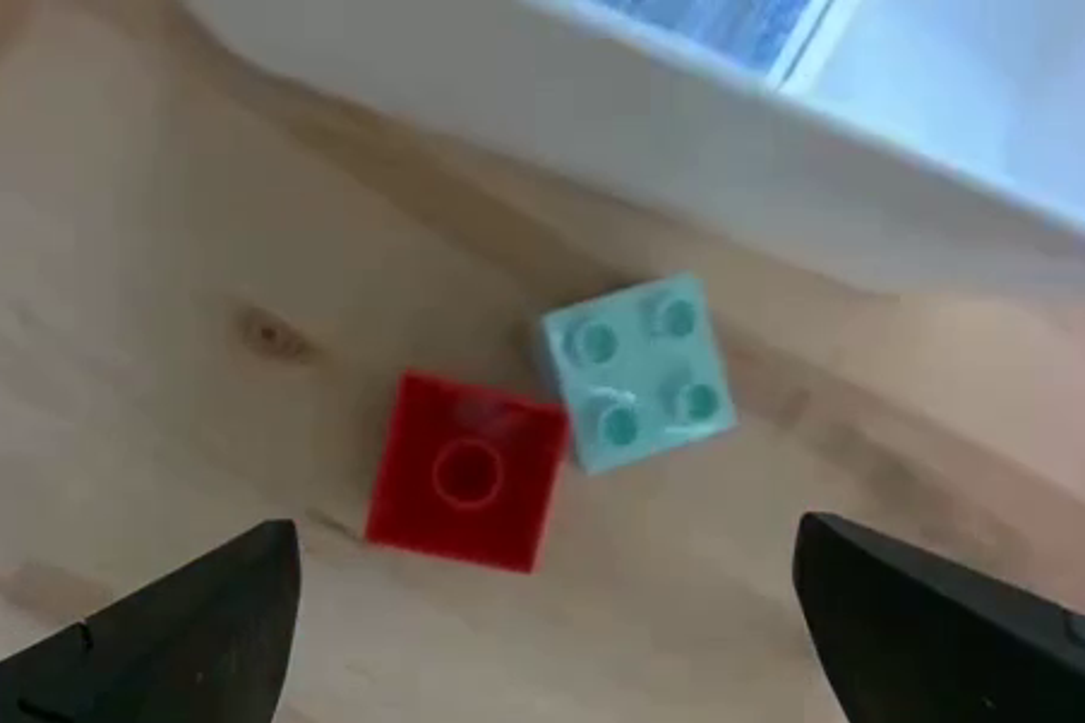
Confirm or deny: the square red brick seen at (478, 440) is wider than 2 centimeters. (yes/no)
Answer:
Yes.
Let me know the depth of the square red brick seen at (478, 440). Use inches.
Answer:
Roughly 5.7 inches from the viewpoint.
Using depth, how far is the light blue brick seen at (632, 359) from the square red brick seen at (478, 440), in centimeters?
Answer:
Roughly 3.3 centimeters in a straight line.
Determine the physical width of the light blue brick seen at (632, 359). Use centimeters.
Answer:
About 3.2 centimeters, judging by the image.
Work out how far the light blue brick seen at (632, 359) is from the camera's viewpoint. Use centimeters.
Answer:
Estimated at 14.9 centimeters.
